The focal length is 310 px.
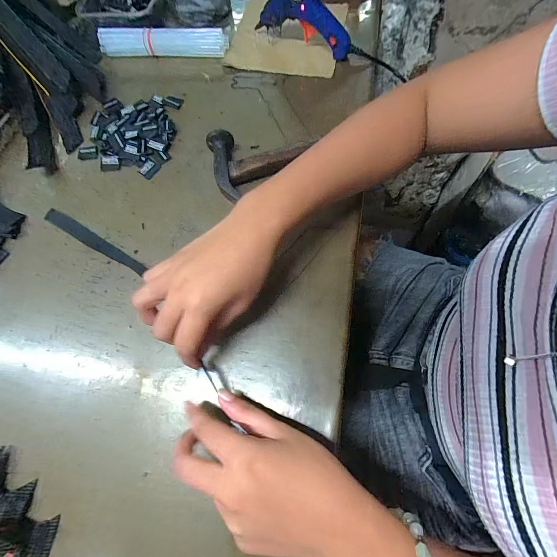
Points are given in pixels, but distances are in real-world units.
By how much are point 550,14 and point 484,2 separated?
0.08 meters

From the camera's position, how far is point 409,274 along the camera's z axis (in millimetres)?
458

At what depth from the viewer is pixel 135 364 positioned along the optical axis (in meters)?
0.30

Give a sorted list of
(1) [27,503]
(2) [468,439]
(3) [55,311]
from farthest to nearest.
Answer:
(3) [55,311], (1) [27,503], (2) [468,439]

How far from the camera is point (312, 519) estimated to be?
186 mm

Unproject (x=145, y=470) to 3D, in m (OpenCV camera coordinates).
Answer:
(-0.115, 0.165, 0.265)

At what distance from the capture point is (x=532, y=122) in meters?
0.23

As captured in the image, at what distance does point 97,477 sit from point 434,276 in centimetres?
45.9

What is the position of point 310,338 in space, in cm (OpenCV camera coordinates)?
(3.1, 5.8, 29.7)

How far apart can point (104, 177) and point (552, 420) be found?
472 mm

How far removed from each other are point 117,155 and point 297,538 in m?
0.44

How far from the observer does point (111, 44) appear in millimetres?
464

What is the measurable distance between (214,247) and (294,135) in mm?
232

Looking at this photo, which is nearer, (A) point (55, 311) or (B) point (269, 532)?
(B) point (269, 532)

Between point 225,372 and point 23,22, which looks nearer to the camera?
point 225,372

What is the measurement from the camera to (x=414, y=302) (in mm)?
426

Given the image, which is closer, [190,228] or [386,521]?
[386,521]

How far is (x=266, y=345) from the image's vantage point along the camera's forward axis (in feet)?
0.98

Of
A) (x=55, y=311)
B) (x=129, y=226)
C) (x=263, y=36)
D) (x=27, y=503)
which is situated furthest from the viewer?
(x=263, y=36)

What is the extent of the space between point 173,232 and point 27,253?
0.17 m

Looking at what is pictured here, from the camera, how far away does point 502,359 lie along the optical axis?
0.646 ft

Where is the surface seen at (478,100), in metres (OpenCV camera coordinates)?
(0.160, -0.142, 0.246)

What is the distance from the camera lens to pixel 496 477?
0.596 feet
